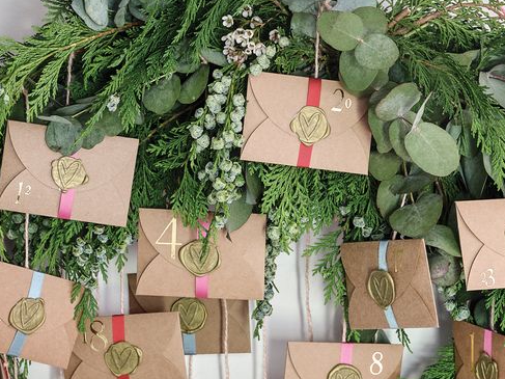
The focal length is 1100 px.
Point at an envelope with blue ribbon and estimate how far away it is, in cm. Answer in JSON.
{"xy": [20, 314], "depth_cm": 80.9}
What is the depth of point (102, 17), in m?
0.776
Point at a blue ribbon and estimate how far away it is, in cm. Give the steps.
Location: (31, 295)
Endpoints: (12, 355), (39, 273)
Span in pixels = √((39 - 12)² + (355 - 273)²) = 86 px
True span ≈ 6.4 cm
Depth = focal length · true span / span in pixels = 1100 · 6.4 / 86 = 81.9 cm
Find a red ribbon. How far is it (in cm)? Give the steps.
Location: (311, 104)
Endpoints: (303, 166), (316, 77)
Span in pixels = √((316 - 303)² + (166 - 77)²) = 90 px
True span ≈ 6.3 cm
Depth = focal length · true span / span in pixels = 1100 · 6.3 / 90 = 77.0 cm
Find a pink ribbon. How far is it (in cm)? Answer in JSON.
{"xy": [488, 354], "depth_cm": 80.9}
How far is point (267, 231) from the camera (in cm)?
83.1
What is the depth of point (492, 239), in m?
0.770
